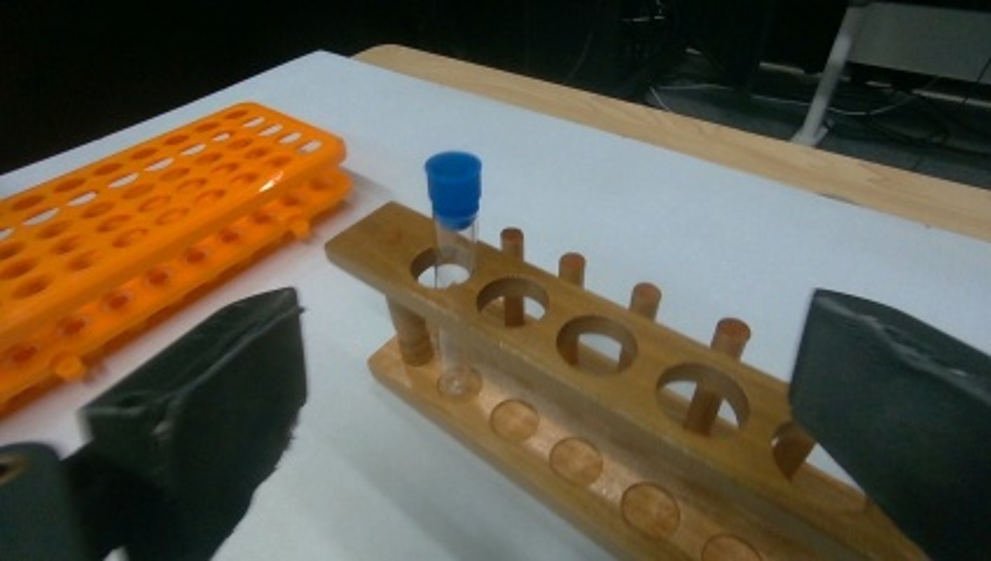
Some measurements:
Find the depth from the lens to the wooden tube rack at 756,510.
116 mm

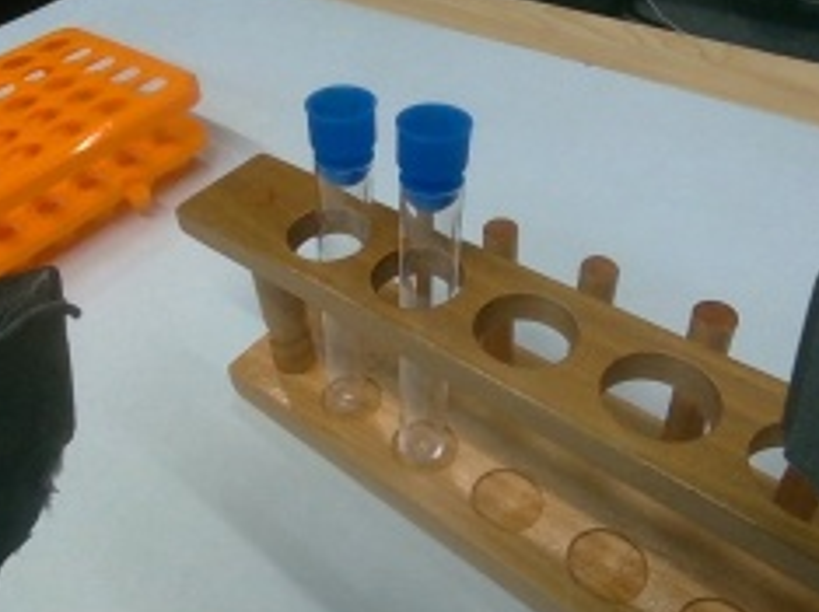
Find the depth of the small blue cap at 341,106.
172 mm

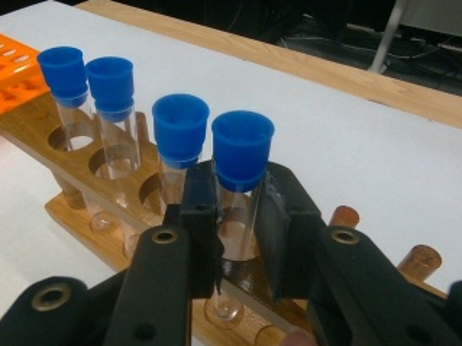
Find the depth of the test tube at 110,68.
111 mm

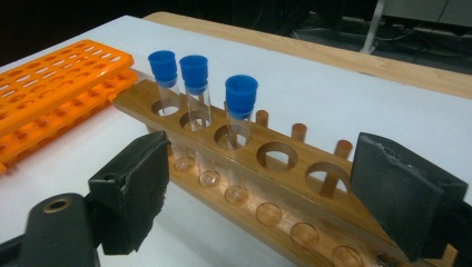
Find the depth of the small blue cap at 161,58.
147 mm

